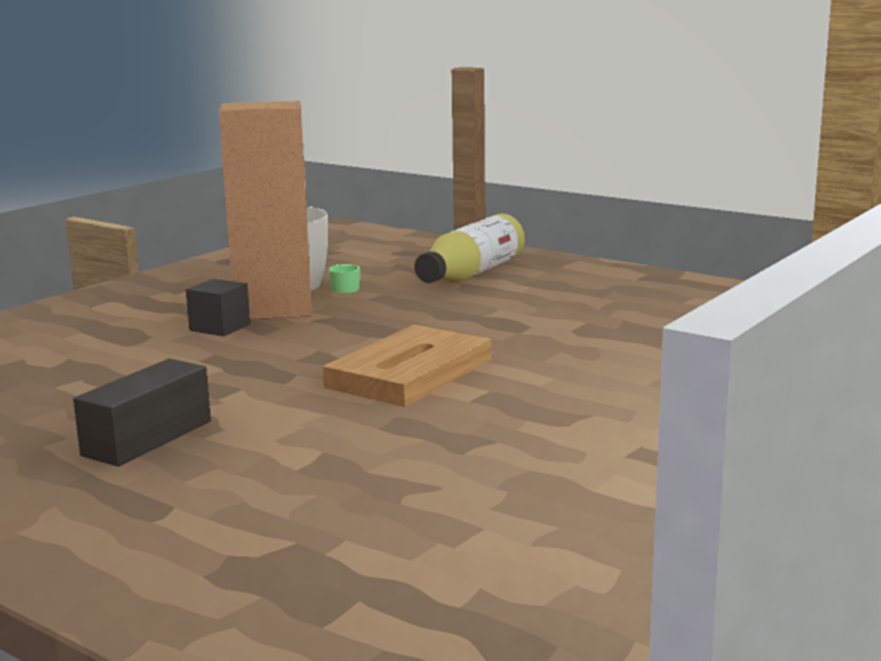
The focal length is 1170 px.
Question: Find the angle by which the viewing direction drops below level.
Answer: Around 18°.

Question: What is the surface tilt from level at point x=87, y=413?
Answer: Around 90°.

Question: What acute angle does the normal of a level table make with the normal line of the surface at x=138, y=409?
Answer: Around 90°.

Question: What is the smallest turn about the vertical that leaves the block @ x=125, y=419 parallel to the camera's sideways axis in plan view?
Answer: Around 59°.

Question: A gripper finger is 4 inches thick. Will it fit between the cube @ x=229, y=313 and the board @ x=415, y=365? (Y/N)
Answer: Y.

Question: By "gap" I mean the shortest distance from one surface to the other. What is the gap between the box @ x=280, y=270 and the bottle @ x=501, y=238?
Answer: Around 4 inches.

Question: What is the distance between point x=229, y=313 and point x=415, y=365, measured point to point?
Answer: Around 9 inches.

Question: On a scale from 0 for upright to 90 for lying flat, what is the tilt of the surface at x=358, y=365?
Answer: Around 89°.

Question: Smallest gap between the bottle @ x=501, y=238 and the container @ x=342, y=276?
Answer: Around 2 inches.

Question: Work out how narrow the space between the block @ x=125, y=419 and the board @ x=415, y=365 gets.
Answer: Around 4 inches.

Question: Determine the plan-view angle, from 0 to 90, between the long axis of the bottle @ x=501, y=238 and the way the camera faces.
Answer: Around 33°.

